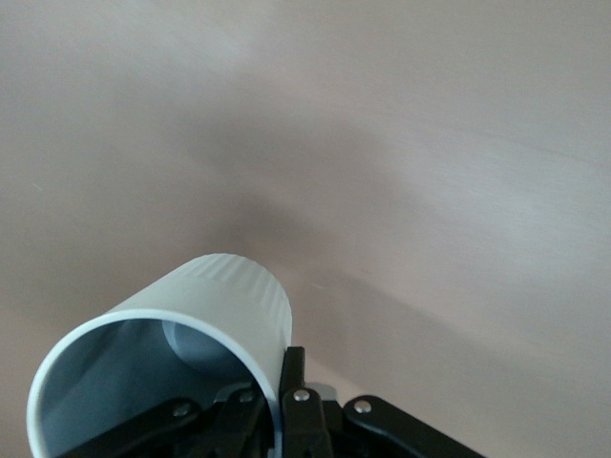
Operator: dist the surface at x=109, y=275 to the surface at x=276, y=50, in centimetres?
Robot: ~23.8 cm
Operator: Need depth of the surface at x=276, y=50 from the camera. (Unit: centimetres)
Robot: About 26.5 cm from the camera.
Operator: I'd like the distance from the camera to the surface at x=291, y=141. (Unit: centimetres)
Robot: The depth is 27.5 cm.
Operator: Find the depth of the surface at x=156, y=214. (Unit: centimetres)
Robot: 30.7 cm.
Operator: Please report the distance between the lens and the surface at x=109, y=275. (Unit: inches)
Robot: The camera is 12.9 in from the surface at x=109, y=275.
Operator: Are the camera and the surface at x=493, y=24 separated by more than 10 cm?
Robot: Yes.
